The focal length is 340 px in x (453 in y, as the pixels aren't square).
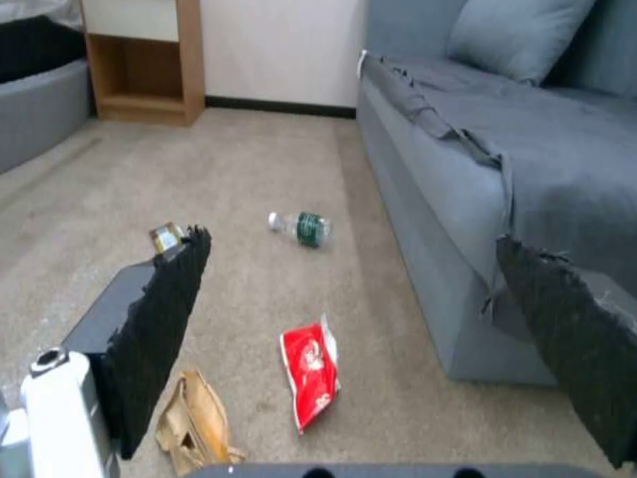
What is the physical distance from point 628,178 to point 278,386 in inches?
22.50

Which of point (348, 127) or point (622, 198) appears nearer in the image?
point (622, 198)

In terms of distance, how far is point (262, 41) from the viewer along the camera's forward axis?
1.762 metres

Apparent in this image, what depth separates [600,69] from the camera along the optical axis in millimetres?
1054

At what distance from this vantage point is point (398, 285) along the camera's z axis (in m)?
0.821

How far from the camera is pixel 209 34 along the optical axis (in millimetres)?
1741

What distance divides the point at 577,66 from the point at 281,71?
4.214 feet

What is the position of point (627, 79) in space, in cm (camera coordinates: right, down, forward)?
(90.2, -34.8, 98.5)

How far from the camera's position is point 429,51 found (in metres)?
1.615

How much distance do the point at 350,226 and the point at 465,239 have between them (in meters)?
0.521

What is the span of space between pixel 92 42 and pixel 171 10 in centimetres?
36.2

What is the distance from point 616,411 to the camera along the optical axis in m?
0.075

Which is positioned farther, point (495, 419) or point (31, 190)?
point (31, 190)

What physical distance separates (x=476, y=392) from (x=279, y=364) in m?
0.358

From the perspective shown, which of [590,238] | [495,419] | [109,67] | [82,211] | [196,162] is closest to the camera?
[590,238]

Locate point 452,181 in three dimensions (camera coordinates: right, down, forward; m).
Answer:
(0.217, -0.070, 0.547)

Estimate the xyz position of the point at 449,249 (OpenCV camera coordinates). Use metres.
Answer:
(0.233, 0.014, 0.603)

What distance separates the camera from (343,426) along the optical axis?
1.781 feet

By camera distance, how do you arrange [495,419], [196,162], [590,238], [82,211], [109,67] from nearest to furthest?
[590,238] → [495,419] → [82,211] → [196,162] → [109,67]

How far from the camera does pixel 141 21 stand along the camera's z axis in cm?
141.5

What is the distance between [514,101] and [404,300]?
1.512 ft

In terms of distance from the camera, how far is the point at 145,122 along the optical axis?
61.62 inches

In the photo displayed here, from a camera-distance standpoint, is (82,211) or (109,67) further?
(109,67)
